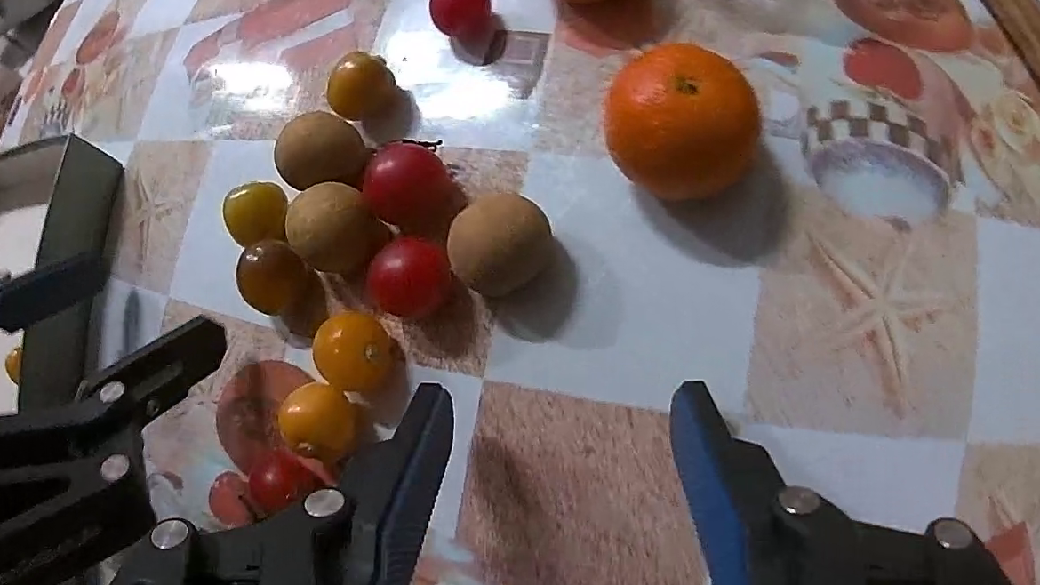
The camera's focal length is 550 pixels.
<question>To get to the tan round fruit at pixel (500, 236) in this view, which way must the brown fruit at pixel (332, 228) slide, left or right?</question>
<answer>right</answer>
<question>Is the tan round fruit at pixel (500, 236) broader than 1 cm? Write 1 for yes and 0 for no.</question>
<answer>1</answer>
